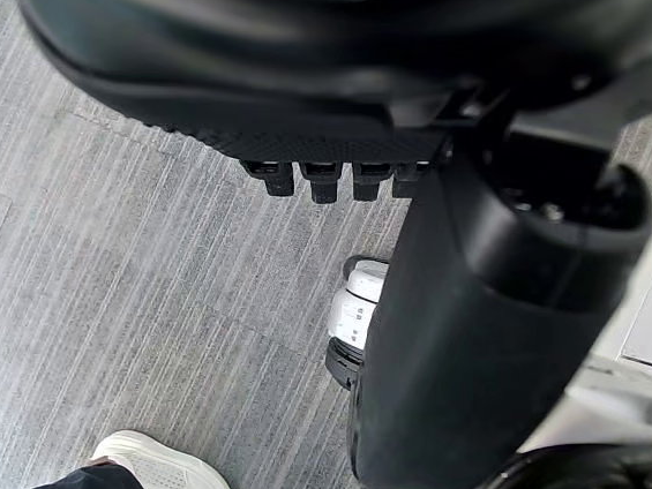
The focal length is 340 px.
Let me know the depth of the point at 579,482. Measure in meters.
Close to 0.091 m.
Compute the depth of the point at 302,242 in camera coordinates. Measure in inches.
I'd say 24.7 in.
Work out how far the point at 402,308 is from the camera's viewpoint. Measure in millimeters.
Maybe 63 mm.
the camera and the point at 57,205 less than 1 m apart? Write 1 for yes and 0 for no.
1
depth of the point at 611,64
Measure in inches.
1.7 in, roughly.
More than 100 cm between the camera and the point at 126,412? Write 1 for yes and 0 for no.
0
